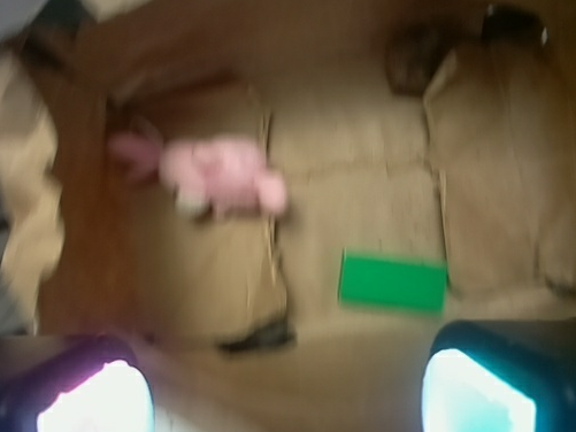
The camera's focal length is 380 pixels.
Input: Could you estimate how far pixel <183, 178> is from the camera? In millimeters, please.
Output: 216
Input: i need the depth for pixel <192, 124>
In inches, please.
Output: 10
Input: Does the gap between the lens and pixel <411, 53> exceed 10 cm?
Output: Yes
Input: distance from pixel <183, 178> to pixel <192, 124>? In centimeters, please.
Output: 5
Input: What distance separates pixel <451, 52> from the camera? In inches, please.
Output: 10
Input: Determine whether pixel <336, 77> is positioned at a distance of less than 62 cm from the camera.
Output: Yes
